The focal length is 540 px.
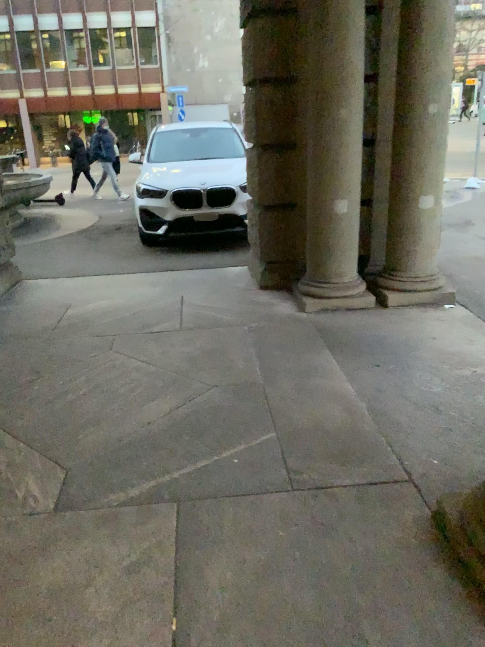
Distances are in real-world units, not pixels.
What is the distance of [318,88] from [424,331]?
6.43ft

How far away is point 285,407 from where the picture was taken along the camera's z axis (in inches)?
114

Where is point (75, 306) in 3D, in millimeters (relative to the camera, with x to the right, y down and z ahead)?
(-1424, -91, 4625)

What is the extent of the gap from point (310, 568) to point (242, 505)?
41cm

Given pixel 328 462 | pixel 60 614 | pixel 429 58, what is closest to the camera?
pixel 60 614

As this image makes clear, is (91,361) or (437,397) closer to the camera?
(437,397)

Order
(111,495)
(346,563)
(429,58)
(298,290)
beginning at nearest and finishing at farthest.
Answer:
(346,563), (111,495), (429,58), (298,290)

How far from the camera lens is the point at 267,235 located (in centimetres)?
490

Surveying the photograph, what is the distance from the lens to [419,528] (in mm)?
2012

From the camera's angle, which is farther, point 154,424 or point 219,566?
point 154,424

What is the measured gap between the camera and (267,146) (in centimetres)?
463

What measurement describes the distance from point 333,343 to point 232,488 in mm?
1660

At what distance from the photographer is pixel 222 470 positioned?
94.2 inches

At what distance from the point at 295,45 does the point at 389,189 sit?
4.58 ft

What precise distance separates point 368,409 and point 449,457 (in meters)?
0.53

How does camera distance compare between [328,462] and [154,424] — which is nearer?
[328,462]

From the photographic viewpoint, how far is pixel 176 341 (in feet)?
12.6

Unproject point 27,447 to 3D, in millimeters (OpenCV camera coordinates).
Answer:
(-1034, 634, 2605)

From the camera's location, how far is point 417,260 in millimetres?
4402

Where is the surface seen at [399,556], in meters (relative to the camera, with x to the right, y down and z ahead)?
(0.55, 0.84, 1.89)

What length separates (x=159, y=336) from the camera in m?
3.93

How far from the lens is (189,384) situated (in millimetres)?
3195

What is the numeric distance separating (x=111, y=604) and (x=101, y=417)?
1.24 metres
